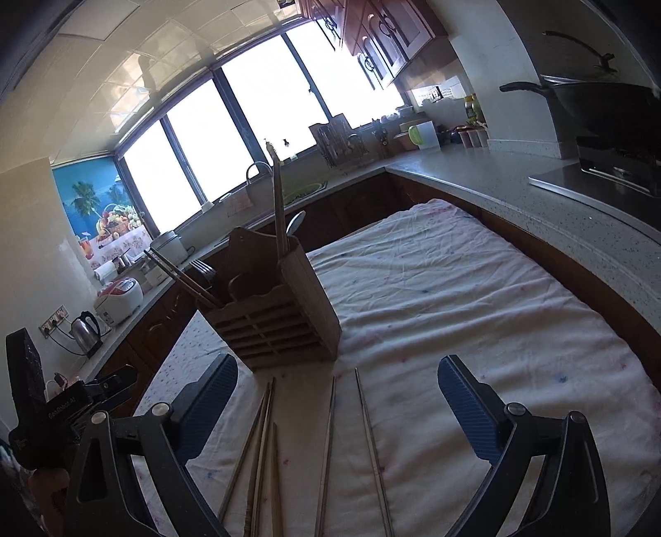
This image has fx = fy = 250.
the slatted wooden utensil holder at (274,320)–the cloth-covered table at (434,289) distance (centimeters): 21.2
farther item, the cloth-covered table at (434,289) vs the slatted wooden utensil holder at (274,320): cloth-covered table
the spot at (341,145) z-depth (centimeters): 149.0
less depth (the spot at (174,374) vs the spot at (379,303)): spot at (379,303)
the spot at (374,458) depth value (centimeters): 17.4
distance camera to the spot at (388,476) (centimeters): 15.5
